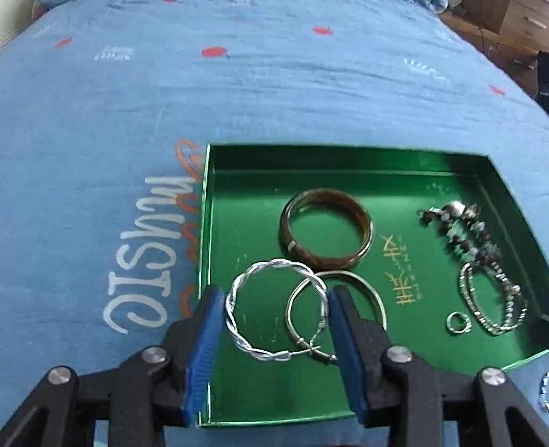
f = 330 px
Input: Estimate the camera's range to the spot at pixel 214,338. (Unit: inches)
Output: 4.0in
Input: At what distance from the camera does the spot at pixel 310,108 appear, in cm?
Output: 38.0cm
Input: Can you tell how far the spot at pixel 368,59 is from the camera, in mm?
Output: 507mm
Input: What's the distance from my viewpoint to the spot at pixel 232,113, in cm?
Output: 36.0cm
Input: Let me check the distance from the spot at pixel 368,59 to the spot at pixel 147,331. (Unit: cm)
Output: 53.6cm
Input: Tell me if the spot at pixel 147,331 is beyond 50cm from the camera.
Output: No
